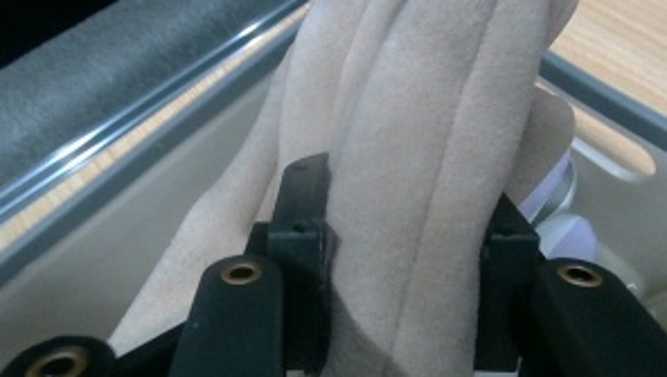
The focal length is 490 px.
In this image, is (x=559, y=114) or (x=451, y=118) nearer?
(x=451, y=118)

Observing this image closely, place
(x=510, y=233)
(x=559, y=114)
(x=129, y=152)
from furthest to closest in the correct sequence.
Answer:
(x=129, y=152), (x=559, y=114), (x=510, y=233)

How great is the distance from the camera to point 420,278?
0.078 metres

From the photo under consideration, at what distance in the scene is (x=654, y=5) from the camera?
289mm

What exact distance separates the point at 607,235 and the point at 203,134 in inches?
7.20

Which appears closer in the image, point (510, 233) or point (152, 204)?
point (510, 233)

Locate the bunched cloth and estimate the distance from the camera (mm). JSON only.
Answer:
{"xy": [408, 220], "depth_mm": 78}

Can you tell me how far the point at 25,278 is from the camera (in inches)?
7.42

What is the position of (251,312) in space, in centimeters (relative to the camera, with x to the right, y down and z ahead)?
(-1.1, 1.6, 6.4)

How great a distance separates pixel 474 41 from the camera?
0.077 m

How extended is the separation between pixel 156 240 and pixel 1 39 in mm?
1227

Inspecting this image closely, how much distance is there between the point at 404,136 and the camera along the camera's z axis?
0.078 meters

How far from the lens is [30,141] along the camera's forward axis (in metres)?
1.116

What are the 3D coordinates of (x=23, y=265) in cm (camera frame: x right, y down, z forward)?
(-11.8, 2.9, 18.6)

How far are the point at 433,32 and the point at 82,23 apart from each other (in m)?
1.394

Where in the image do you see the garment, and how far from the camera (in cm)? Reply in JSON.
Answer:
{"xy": [442, 75], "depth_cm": 7.8}

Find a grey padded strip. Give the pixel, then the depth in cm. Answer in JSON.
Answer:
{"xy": [48, 102], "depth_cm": 115.2}

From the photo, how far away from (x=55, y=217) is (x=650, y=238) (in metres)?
0.234

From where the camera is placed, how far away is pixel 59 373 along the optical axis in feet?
0.194

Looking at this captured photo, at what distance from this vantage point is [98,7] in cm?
123.3
